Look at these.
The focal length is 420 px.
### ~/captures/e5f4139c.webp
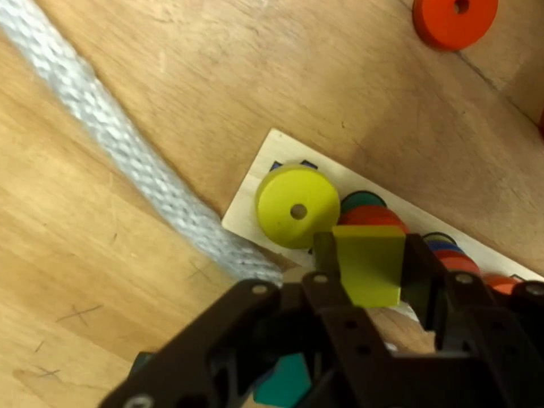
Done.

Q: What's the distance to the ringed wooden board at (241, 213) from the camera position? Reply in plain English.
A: The ringed wooden board at (241, 213) has a depth from the camera of 19.8 centimetres.
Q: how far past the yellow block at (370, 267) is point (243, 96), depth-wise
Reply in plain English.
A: The extra depth of point (243, 96) over the yellow block at (370, 267) is 3.2 centimetres.
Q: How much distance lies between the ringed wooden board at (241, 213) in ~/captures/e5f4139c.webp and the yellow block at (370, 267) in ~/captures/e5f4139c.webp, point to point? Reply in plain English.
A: The distance from the ringed wooden board at (241, 213) in ~/captures/e5f4139c.webp to the yellow block at (370, 267) in ~/captures/e5f4139c.webp is 6.7 centimetres.
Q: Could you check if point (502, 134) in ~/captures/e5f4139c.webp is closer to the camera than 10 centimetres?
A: no
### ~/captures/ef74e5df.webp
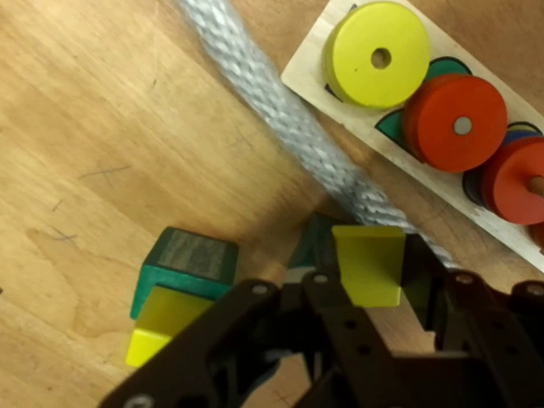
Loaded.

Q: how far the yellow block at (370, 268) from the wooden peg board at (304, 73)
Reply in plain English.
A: The direct distance between the yellow block at (370, 268) and the wooden peg board at (304, 73) works out to 8.3 centimetres.
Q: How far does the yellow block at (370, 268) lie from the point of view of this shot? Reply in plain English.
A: The camera is separated from the yellow block at (370, 268) by 16.1 centimetres.
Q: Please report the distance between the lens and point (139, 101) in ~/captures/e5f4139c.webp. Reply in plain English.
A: In camera coordinates, point (139, 101) in ~/captures/e5f4139c.webp has a depth of 19.3 centimetres.
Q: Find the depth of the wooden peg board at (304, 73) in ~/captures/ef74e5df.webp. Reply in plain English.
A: The wooden peg board at (304, 73) in ~/captures/ef74e5df.webp appears at a camera distance of 16.8 centimetres.
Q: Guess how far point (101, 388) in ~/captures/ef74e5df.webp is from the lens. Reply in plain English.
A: From the lens, point (101, 388) in ~/captures/ef74e5df.webp is about 23.3 centimetres away.
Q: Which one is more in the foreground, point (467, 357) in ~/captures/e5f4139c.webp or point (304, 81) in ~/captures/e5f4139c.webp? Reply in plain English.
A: Between point (304, 81) in ~/captures/e5f4139c.webp and point (467, 357) in ~/captures/e5f4139c.webp, the nearer to the camera turns out to be point (467, 357) in ~/captures/e5f4139c.webp.
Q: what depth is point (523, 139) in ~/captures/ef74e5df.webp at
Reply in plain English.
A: Point (523, 139) in ~/captures/ef74e5df.webp appears at a camera distance of 15.9 centimetres.
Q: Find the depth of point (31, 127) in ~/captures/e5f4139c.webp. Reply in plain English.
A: From where the picture was taken, point (31, 127) in ~/captures/e5f4139c.webp is about 19.4 centimetres away.
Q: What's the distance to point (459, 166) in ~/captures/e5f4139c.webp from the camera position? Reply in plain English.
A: The image puts point (459, 166) in ~/captures/e5f4139c.webp at a depth of 20.5 centimetres.
